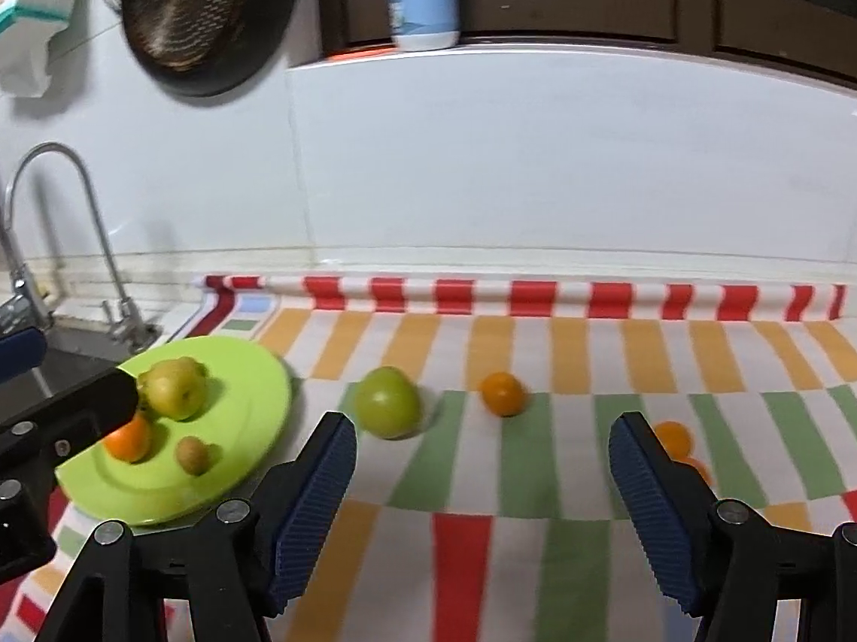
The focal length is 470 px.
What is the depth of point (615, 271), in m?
0.43
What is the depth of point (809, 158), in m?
0.36
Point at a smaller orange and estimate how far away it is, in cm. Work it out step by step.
Location: (502, 392)
Opposite edges: (493, 373), (514, 415)
Size in the image = √((514 − 493)² + (415 − 373)²) = 47 px
Real size ≈ 3.4 cm
Distance from the camera = focal length × real size ÷ size in the image = 470 × 3.4 ÷ 47 = 34.0 cm
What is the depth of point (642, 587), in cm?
20.4
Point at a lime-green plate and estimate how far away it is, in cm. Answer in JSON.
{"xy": [243, 415], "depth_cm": 31.8}
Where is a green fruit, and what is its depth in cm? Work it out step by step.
Location: (385, 395)
Opposite edges: (374, 370), (398, 437)
Size in the image = √((398 − 374)² + (437 − 370)²) = 71 px
Real size ≈ 4.8 cm
Distance from the camera = focal length × real size ÷ size in the image = 470 × 4.8 ÷ 71 = 31.8 cm
